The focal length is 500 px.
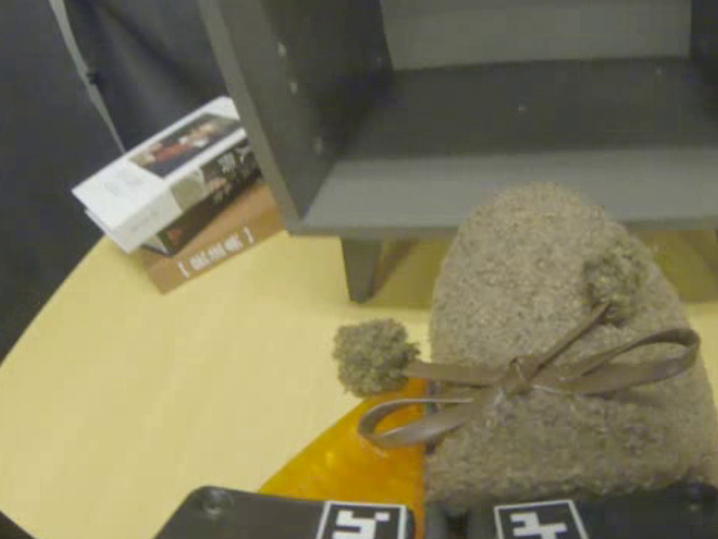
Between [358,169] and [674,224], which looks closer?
[674,224]

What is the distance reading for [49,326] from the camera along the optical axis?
1.771 feet

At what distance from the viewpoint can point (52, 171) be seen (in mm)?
777

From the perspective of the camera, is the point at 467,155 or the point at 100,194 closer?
the point at 467,155

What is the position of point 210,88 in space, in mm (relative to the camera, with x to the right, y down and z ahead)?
(-264, -336, 764)

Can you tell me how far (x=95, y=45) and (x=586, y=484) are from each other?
100.0cm

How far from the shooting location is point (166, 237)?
1.685 ft

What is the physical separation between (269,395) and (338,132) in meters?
0.265

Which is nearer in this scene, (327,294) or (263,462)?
(263,462)

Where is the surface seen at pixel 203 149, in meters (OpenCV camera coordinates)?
(-0.180, -0.146, 0.526)

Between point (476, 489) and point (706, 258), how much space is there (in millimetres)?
417

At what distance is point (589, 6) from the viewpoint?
40.0 centimetres

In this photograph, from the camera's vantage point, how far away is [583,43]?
434mm

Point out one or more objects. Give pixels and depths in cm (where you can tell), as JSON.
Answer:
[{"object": "fuzzy brown shoe", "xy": [563, 353]}, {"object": "grey shoe cabinet", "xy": [536, 108], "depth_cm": 39.6}, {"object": "pale wooden floor", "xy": [141, 384], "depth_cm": 43.8}]

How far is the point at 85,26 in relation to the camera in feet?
2.342

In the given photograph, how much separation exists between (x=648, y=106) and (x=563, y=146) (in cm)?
10.4

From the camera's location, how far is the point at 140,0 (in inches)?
25.63

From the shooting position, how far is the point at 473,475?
9.5 cm
